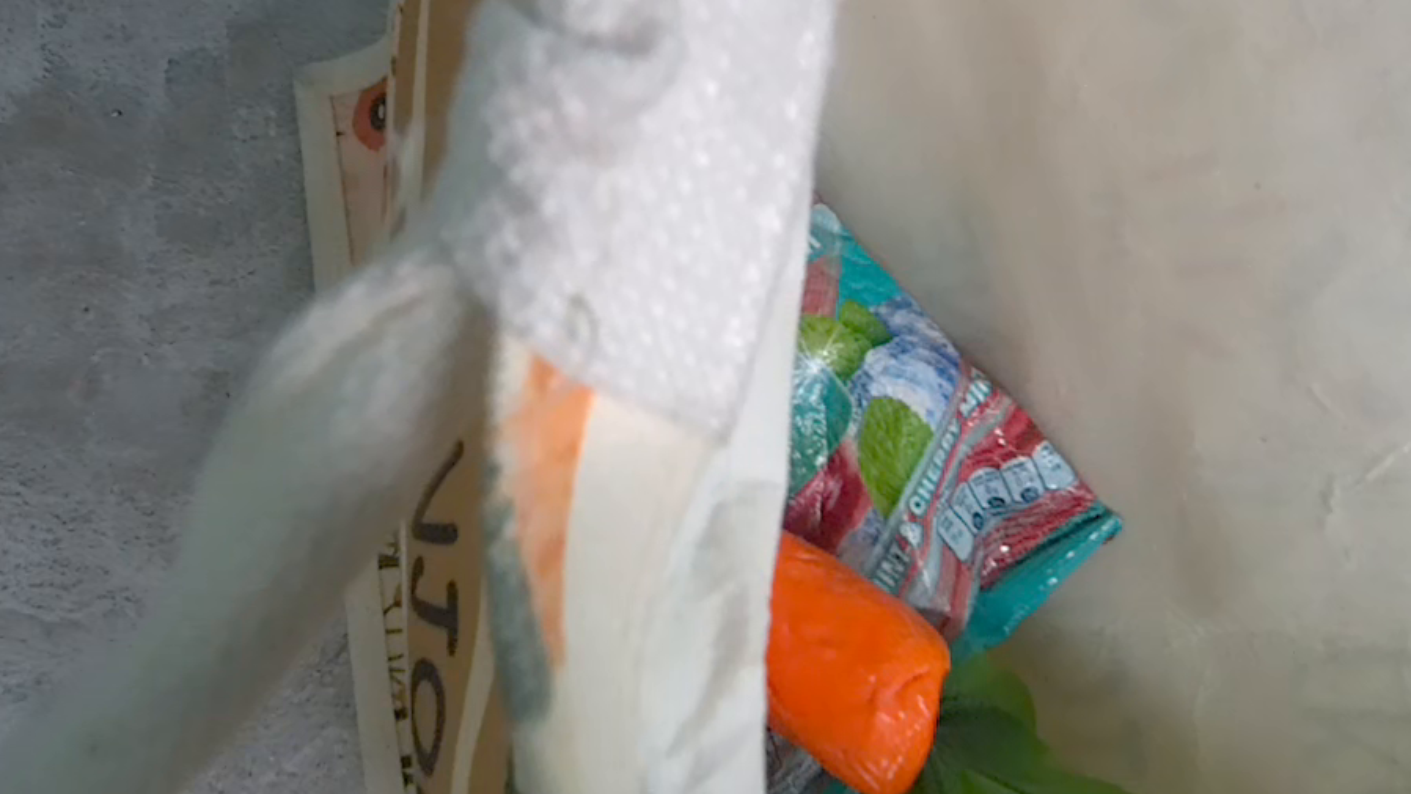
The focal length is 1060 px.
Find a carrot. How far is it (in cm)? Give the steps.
Position in the image: (860, 664)
Edge pixels: (793, 741), (890, 596)
Apparent size = √((890 − 793)² + (741 − 596)²) = 174 px
Physical size ≈ 3.7 cm
Distance = focal length × physical size / apparent size = 1060 × 3.7 / 174 = 22.5 cm
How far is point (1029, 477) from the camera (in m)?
0.28
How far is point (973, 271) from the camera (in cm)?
27.5
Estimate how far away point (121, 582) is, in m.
0.30
